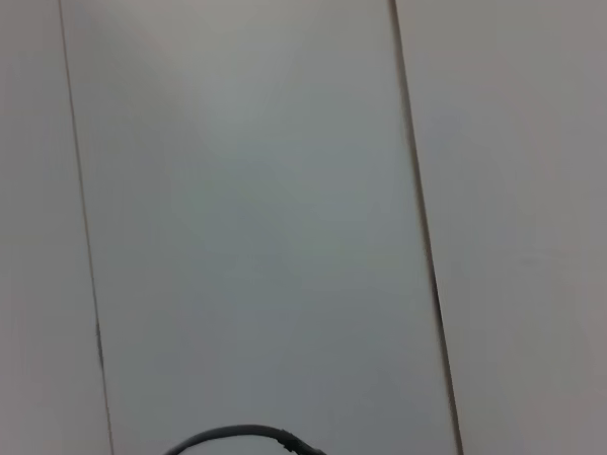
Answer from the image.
### Is the surface at [268, 430] nearer than 0.39 metres to the camera or not?
no

### Which one is farther, camera-wise: the surface at [202, 420] or the surface at [407, 287]?
the surface at [202, 420]

### From the camera, how far is the surface at [393, 378]? (in m)
0.545 metres

### Looking at this photo, is the surface at [163, 137] or the surface at [401, 250] farther from where the picture was taken?
the surface at [163, 137]

### Find the distance between the surface at [414, 206] and the camera. (in m)
0.533 metres

### Determine the distance from the surface at [407, 287] to the surface at [393, 378]. (in m)
0.083 metres

### What's the as-the-crow-flies distance from the surface at [414, 206] to the surface at [401, 250]? (in m)
0.041 metres

